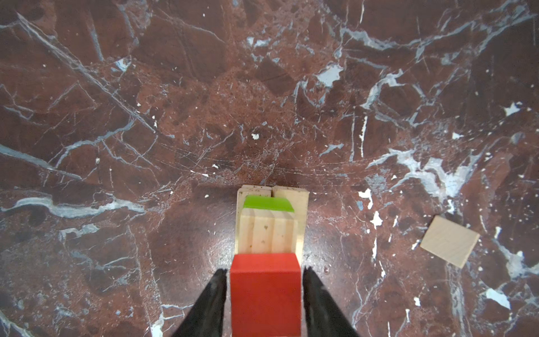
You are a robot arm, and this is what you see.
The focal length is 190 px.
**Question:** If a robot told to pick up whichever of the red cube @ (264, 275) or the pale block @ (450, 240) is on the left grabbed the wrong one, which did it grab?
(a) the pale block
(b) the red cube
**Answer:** a

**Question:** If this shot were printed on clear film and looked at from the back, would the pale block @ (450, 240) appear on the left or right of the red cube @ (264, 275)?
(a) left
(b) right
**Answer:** a

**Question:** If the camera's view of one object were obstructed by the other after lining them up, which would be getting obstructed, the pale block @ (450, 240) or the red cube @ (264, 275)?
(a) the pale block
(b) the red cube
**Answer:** a

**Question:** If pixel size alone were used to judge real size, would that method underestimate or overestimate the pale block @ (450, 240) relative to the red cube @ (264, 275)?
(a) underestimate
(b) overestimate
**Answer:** a

